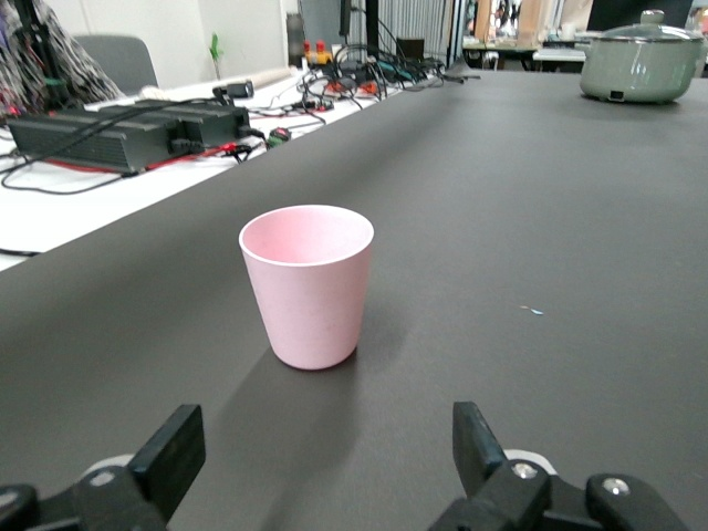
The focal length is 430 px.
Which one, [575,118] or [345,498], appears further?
[575,118]

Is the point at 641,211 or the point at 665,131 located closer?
the point at 641,211

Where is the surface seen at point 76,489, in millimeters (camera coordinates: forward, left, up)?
(101, 67, -52)

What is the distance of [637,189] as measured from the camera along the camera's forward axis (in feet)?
1.744

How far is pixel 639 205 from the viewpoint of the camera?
0.489m

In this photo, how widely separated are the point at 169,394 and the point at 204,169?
46.1 cm

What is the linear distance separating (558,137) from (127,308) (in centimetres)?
73.0

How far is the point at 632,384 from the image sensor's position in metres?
0.250

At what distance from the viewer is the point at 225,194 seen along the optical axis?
0.527 meters

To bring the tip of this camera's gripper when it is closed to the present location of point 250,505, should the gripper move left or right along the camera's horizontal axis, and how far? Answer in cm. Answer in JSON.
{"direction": "left", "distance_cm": 3.7}

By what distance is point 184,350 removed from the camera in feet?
0.919

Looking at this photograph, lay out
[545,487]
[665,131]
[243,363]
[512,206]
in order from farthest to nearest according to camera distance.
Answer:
[665,131], [512,206], [243,363], [545,487]

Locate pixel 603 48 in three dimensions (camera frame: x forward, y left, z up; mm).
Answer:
(1027, -594, 537)

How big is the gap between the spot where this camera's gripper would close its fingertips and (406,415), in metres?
0.079

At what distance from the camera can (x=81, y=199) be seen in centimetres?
53.7

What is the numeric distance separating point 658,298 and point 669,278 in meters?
0.038

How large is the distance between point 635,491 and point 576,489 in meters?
0.015

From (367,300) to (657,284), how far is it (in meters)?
0.235

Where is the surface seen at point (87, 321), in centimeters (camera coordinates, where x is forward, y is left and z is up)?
(30.7, 19.5, -3.7)

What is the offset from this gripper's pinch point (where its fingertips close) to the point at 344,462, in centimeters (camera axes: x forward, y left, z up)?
(4.3, -0.4, -3.1)

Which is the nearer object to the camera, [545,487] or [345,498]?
[545,487]

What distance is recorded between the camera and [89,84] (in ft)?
4.660

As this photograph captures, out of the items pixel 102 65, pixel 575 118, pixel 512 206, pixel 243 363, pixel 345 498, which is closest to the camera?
pixel 345 498

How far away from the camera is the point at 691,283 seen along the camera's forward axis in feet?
1.128

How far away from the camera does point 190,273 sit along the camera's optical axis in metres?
0.364

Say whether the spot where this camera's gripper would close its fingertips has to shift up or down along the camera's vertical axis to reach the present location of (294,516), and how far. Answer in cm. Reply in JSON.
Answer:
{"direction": "down", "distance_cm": 4.4}

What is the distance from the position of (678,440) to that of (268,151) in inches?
24.66
